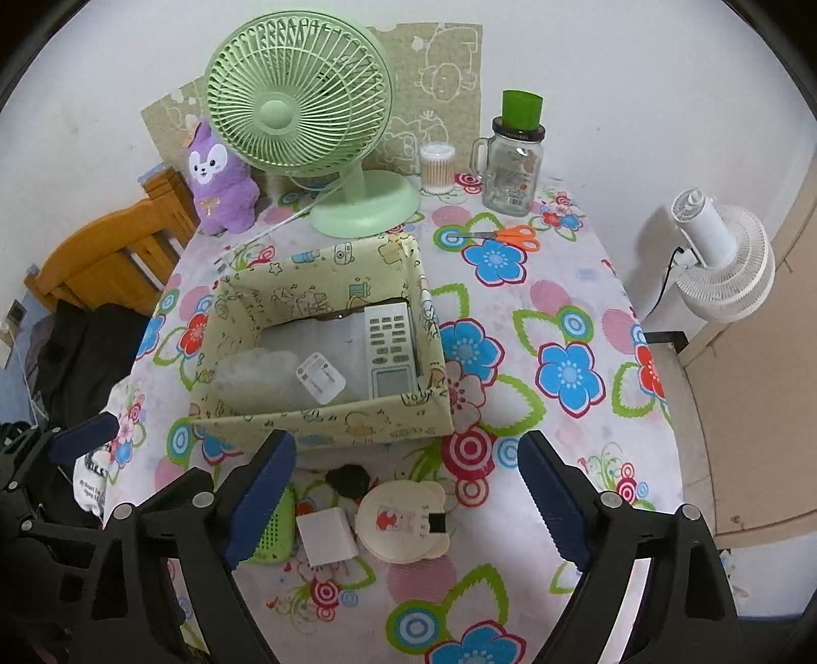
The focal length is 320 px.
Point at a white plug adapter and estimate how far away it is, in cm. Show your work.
Position in the image: (320, 378)
Opposite edges: (306, 390), (333, 366)
Size in the image = √((333 - 306)² + (390 - 366)²) = 36 px
True size ≈ 2.9 cm
Distance = focal length × true size / size in the image = 320 × 2.9 / 36 = 25.8 cm
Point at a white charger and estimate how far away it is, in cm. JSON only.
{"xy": [327, 537], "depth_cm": 21.4}
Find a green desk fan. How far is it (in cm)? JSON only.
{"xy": [302, 118], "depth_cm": 22.8}
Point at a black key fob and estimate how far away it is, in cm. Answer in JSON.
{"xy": [350, 478], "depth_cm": 25.7}
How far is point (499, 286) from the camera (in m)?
0.352
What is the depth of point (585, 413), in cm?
26.9
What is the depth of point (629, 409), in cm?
26.4
